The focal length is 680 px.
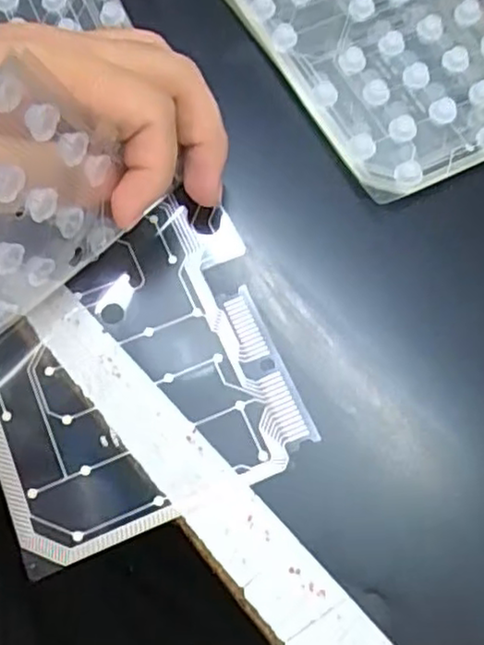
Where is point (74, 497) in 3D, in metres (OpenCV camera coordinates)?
(-0.057, 0.059, 0.224)

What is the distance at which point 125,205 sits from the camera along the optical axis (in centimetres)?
23.4

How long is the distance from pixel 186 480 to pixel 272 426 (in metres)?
0.04

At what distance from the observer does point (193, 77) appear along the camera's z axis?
0.24 m

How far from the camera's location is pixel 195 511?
0.23 meters

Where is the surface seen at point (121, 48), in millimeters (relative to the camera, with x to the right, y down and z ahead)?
(-41, -92, 228)

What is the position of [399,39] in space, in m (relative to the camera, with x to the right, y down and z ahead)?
(0.066, -0.120, 0.297)

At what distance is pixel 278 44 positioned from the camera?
0.29m

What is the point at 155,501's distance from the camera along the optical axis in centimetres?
22.5

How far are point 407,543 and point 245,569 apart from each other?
32.0 centimetres

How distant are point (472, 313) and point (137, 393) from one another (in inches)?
9.00

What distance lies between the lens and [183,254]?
25.8cm

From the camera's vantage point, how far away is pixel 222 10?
30.7cm

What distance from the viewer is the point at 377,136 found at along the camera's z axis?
0.916 feet

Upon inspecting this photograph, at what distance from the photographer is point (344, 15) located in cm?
30.6

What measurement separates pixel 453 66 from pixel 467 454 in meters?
0.27

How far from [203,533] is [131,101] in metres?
0.14
